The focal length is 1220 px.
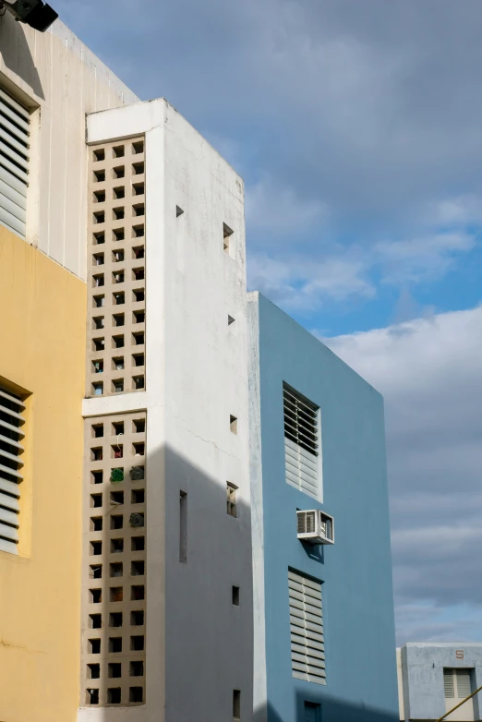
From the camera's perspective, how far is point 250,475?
63.2 ft

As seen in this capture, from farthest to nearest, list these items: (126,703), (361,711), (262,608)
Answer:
1. (361,711)
2. (262,608)
3. (126,703)

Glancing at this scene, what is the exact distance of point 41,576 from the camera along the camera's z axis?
43.1 feet

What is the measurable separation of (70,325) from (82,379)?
2.16 ft

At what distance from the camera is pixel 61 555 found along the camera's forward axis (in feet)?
44.7

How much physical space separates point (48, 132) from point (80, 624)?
19.1 ft

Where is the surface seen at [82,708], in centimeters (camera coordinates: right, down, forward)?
(-174, 381, 1341)

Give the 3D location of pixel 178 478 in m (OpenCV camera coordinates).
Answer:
(-0.73, 1.38, 14.36)

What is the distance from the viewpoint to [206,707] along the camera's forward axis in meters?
14.2

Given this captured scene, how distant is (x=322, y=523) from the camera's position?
67.7 ft

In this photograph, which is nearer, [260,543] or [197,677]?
[197,677]

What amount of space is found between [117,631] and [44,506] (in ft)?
5.39

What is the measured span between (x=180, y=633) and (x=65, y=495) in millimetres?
2041

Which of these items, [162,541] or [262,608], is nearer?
[162,541]

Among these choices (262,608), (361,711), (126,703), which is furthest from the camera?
(361,711)

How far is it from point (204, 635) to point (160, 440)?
7.89ft

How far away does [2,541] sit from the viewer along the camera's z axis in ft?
41.8

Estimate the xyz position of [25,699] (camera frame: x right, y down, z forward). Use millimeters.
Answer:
(-2200, 3453, 12484)

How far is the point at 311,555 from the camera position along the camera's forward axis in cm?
2077

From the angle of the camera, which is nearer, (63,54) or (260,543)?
(63,54)

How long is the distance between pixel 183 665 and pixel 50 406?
3281mm

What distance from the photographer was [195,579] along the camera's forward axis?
14453mm

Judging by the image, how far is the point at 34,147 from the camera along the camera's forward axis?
14484 mm
